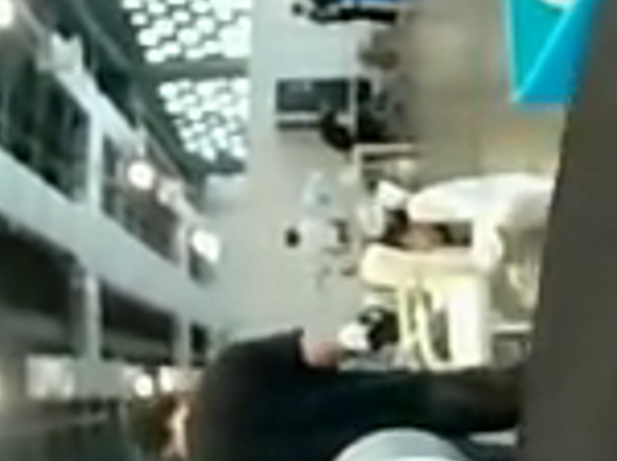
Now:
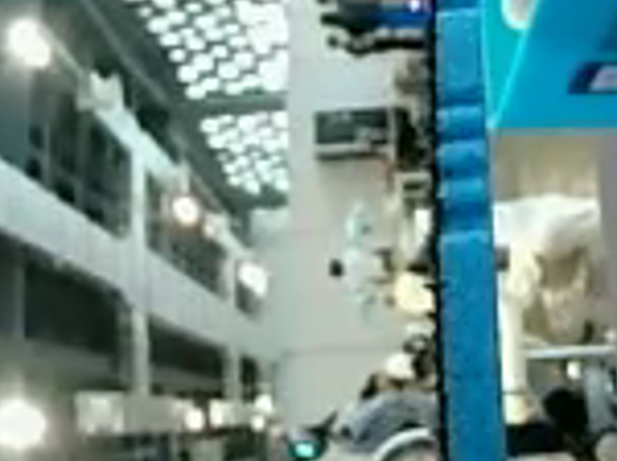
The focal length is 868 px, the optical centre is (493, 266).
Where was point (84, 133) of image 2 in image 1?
[43, 95]
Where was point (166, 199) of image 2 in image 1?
[122, 163]
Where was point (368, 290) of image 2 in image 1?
[323, 260]
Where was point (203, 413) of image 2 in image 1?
[152, 380]
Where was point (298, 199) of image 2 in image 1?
[255, 167]
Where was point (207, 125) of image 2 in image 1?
[166, 90]
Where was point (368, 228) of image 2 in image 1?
[325, 198]
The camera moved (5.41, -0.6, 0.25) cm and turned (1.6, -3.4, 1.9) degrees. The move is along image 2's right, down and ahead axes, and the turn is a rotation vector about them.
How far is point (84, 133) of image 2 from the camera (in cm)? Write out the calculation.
Match in image 1: (43, 95)
Lens distortion: too large to triangulate
Depth by eye ≈ 792.4 cm
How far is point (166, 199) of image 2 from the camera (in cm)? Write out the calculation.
Match in image 1: (122, 163)
Lens distortion: too large to triangulate
Depth by eye ≈ 818.0 cm
